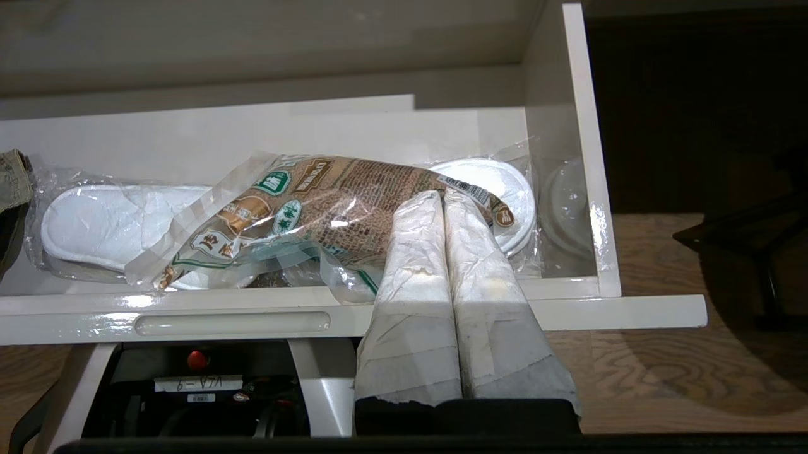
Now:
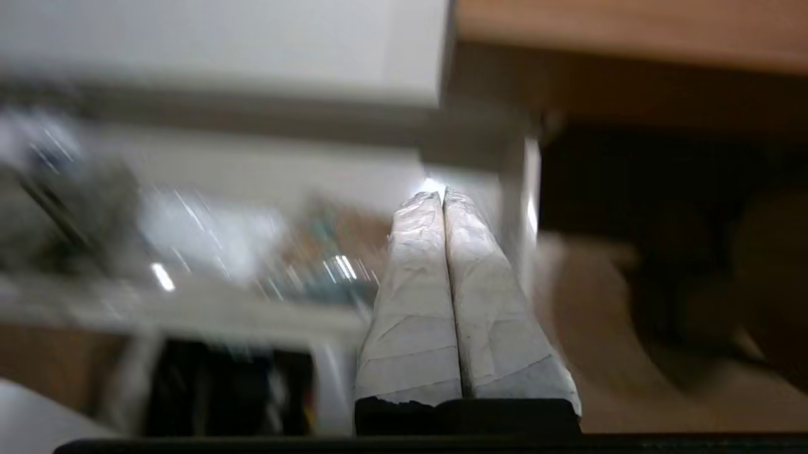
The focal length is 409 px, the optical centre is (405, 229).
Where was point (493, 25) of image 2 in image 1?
out of view
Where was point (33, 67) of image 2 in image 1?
out of view
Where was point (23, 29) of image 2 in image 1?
out of view
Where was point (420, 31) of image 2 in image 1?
out of view
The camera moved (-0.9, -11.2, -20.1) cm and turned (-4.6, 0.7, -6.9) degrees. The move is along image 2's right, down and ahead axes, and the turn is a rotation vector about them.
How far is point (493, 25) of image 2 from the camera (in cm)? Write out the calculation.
Same point in image 1: out of view, so can't triangulate
Depth ≈ 32.5 cm
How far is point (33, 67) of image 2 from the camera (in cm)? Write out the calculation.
Same point in image 1: out of view, so can't triangulate
Depth ≈ 49.0 cm
